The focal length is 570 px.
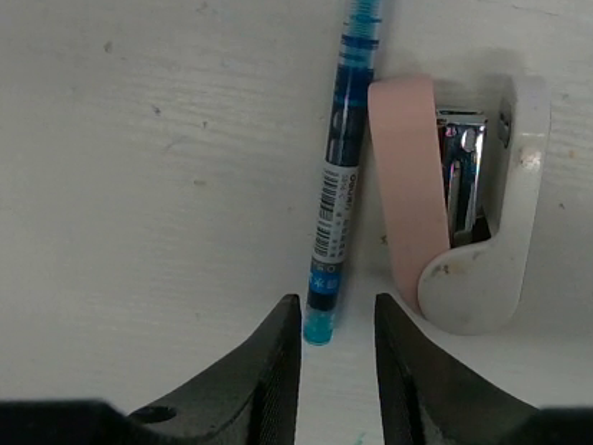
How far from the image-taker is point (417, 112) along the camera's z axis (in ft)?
0.423

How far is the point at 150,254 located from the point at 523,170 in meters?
0.115

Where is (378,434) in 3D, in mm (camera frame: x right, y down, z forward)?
(29, 75, 197)

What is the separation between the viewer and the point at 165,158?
0.168 metres

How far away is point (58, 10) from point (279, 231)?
8.4 cm

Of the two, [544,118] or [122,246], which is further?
[122,246]

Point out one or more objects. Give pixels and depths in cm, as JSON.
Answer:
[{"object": "lone pen", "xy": [345, 121], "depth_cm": 14.7}, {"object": "stapler", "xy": [454, 198], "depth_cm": 13.7}]

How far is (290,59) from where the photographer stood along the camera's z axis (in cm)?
15.0

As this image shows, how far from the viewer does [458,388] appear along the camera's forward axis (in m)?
0.088

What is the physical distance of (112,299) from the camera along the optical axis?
0.191m

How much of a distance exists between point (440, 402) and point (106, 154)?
0.412 feet

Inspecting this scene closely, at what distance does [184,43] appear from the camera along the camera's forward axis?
0.153m

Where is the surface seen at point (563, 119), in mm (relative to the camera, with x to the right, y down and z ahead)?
(71, -27, 144)

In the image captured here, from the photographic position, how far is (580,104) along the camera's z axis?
14.2cm

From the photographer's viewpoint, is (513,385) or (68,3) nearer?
(68,3)

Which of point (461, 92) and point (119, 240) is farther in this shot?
point (119, 240)

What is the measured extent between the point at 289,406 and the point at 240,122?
0.262 feet

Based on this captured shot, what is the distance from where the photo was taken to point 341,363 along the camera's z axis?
187mm
